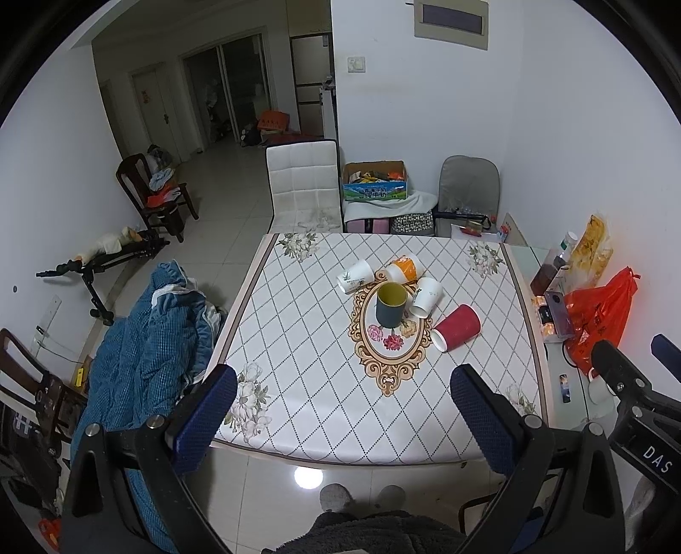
> The blue quilt near column 141, row 341 and the dark green cup near column 390, row 305: which is further from the camera? Reply in plain English.
The blue quilt is further.
> Work out how far the red cup near column 456, row 327 is from the table near column 307, row 409. Roughly is fine. Reply in plain English.
~385 millimetres
> How far away from the viewer does the table near column 307, row 409 sit? Roughly is fine. Reply in plain English.
About 524 millimetres from the camera.
> What's nearer the camera in this picture, the red cup near column 456, row 327 or the orange-and-white cup near column 403, row 267? Reply in plain English.
Pretty sure it's the red cup.
> Judging from the image, how far is the blue quilt near column 141, row 341 from the surface at column 321, row 390? Roughly is fine. Reply in plain English.
Roughly 978 millimetres in a straight line.
> I need to know which is nearer the camera, the surface at column 228, row 133 or the surface at column 495, row 96. Reply in plain English.
The surface at column 495, row 96 is closer.
